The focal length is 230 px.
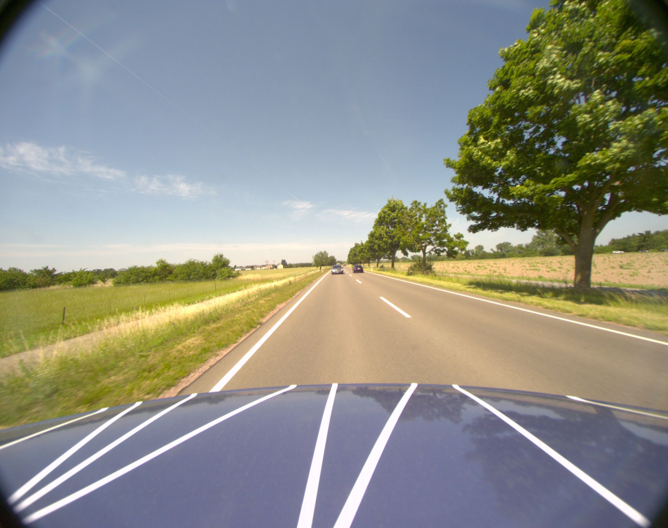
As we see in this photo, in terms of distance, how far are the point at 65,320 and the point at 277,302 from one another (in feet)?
38.0

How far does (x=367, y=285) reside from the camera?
17517mm

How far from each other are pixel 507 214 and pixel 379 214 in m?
29.9

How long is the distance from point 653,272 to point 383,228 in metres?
28.6

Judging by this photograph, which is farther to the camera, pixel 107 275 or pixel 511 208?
pixel 107 275

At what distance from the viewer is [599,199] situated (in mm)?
7817

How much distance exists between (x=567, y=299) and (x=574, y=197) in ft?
12.3

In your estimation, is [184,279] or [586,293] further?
[184,279]

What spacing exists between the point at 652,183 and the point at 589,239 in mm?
2663

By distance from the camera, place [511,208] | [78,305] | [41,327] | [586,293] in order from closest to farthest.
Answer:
[586,293] < [511,208] < [41,327] < [78,305]

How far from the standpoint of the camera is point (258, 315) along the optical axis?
779 centimetres

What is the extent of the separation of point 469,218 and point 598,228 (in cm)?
499

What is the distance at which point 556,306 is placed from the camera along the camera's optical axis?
25.1 ft

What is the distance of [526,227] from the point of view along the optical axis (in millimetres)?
12579

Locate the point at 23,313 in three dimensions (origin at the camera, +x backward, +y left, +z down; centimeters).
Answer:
(-1528, 2030, 305)

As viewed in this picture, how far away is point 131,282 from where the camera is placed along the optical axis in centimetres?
4612

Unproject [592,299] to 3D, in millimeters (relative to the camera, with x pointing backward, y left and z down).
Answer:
(-8615, -9447, 1204)

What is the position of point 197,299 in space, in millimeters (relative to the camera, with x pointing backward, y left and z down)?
(-20814, 12194, 2923)

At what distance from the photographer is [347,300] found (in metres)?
10.7

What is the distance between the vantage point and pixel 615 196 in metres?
7.60

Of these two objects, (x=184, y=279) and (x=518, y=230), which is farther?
(x=184, y=279)

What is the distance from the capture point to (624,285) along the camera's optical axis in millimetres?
14330

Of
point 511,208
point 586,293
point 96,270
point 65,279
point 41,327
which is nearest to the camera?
point 586,293
